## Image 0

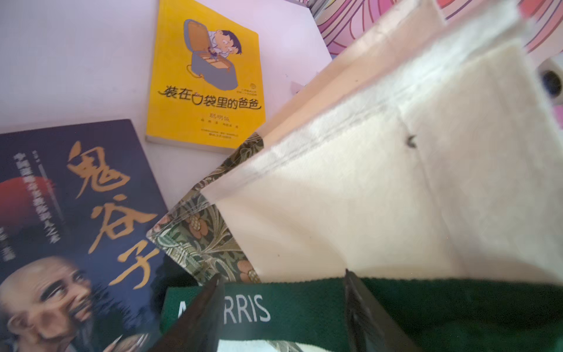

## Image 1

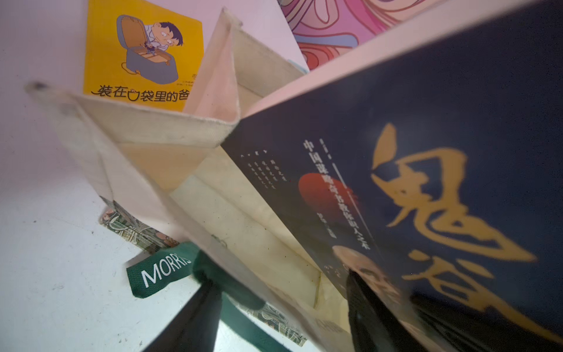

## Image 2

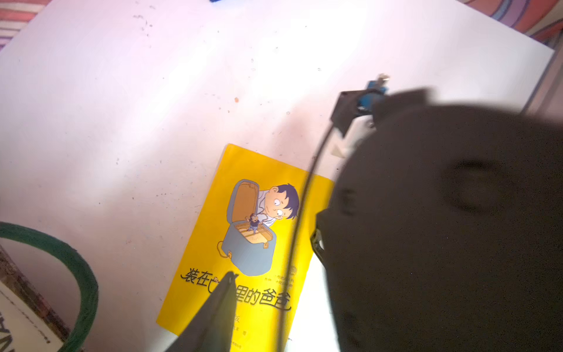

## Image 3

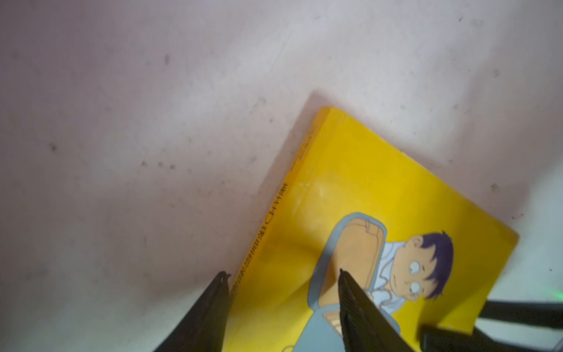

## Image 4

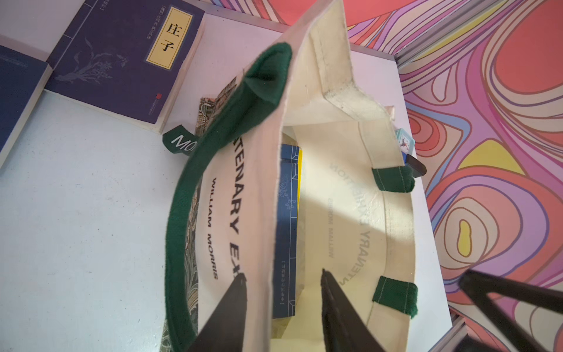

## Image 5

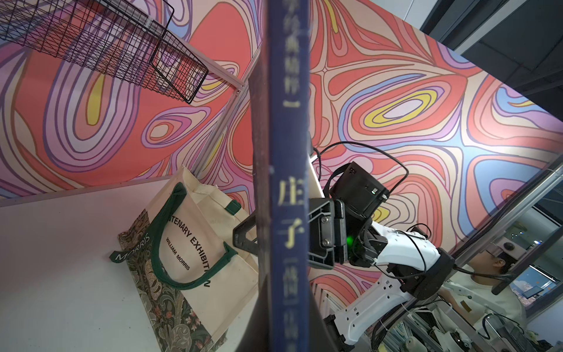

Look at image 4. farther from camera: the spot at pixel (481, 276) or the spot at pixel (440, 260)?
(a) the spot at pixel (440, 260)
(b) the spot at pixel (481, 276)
a
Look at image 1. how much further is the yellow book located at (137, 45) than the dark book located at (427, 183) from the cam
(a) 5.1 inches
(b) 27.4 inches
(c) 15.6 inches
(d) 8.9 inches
d
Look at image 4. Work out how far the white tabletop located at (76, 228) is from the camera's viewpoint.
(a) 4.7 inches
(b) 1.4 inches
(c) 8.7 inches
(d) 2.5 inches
c
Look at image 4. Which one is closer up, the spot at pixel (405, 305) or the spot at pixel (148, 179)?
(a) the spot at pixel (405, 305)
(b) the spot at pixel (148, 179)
a
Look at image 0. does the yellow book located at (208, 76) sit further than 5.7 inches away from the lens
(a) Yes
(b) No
a
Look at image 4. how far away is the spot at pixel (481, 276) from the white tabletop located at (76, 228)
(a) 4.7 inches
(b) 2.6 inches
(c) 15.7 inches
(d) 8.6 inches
c
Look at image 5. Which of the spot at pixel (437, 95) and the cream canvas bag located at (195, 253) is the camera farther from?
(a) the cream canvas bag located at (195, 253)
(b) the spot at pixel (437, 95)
b
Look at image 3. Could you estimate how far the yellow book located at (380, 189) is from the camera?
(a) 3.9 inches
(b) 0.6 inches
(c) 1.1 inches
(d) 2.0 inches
a
